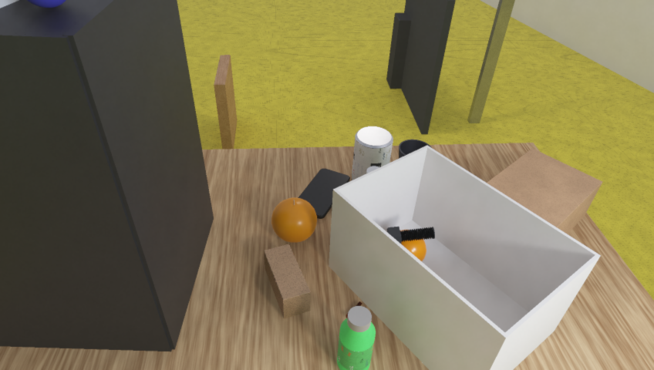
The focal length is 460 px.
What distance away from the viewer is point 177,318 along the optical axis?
65.6 centimetres

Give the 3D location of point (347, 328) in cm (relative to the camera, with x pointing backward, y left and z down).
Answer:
(-58.1, -2.6, 18.3)

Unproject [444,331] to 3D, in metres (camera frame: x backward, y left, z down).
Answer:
(-0.574, -0.147, 0.183)

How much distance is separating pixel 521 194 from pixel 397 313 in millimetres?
330

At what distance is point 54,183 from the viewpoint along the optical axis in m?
0.452

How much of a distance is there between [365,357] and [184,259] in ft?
0.972

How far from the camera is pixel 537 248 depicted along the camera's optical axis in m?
0.656

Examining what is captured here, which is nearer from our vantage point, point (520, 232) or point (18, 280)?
point (18, 280)

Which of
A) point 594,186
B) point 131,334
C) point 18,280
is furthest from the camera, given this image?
point 594,186

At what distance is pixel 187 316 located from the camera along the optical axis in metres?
0.690

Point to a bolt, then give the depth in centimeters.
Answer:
[411,233], 72.1 centimeters

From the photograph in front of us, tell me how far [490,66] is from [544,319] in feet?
7.296

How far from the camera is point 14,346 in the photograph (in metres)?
0.642

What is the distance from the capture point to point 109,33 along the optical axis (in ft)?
1.373

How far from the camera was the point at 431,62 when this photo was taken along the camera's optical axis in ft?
8.004

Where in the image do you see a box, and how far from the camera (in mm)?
(287, 281), 688 mm

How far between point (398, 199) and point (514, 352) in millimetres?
307

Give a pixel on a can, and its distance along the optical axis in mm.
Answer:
(371, 149), 868 mm

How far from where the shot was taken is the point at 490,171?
0.998 meters

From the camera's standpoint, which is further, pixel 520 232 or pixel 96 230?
pixel 520 232

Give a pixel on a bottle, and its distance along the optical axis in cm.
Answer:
(356,340), 57.6 cm
